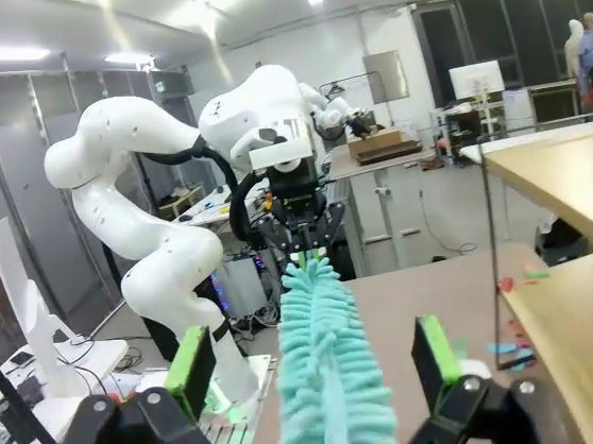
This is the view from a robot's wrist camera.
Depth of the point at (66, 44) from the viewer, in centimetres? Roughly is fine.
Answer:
308 centimetres
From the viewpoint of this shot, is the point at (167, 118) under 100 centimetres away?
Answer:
Yes
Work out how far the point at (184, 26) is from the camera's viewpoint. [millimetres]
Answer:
4034 millimetres
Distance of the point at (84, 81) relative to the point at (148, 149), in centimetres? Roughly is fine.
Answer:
385 centimetres
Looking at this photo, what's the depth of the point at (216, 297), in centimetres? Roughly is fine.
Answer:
231 centimetres
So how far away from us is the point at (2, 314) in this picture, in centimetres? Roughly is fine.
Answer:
219 centimetres
